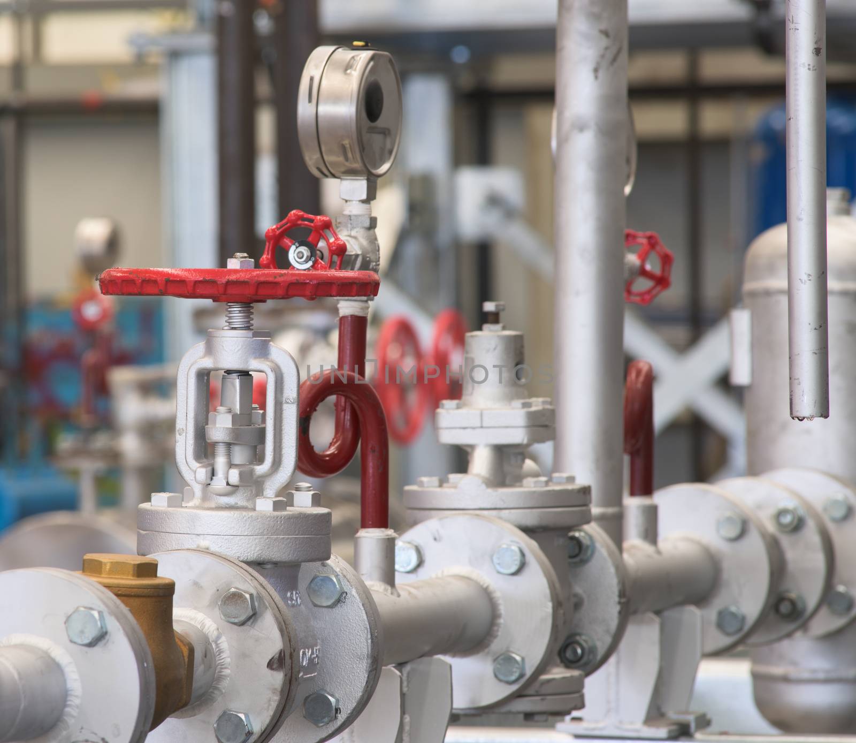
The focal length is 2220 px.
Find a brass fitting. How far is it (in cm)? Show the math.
Position in the image: (152, 624)
Opposite edges: (119, 555), (186, 704)
Size in pixels = √((186 - 119)² + (704 - 555)²) = 163 px
Physical size ≈ 11.2 cm
Depth = focal length · physical size / size in pixels = 2220 · 11.2 / 163 = 152.5 cm
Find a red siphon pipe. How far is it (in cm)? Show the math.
Position in the image: (343, 406)
Opposite edges: (325, 476), (360, 315)
Size in pixels = √((360 - 325)² + (476 - 315)²) = 165 px
Physical size ≈ 13.7 cm
Depth = focal length · physical size / size in pixels = 2220 · 13.7 / 165 = 184.3 cm
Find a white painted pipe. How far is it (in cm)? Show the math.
Position in the image: (433, 617)
Opposite edges: (383, 627), (492, 605)
Size in pixels = √((492 - 383)² + (627 - 605)²) = 111 px
Physical size ≈ 9.1 cm
Depth = focal length · physical size / size in pixels = 2220 · 9.1 / 111 = 182.0 cm
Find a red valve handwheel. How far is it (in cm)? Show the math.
Position in the image: (252, 277)
Opposite edges: (101, 287), (373, 271)
Size in pixels = √((373 - 101)² + (287 - 271)²) = 272 px
Physical size ≈ 20.0 cm
Depth = focal length · physical size / size in pixels = 2220 · 20.0 / 272 = 163.2 cm
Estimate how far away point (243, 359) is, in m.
1.67
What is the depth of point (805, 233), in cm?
175.0
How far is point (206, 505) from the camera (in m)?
1.68
